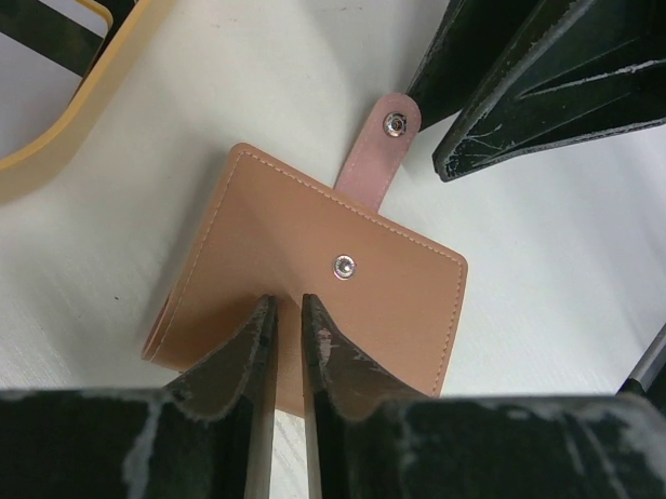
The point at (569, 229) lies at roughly 258 mm from the camera.
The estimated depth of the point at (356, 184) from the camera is 191 mm.
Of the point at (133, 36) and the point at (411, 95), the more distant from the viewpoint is the point at (411, 95).
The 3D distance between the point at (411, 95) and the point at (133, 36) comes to 114 mm.
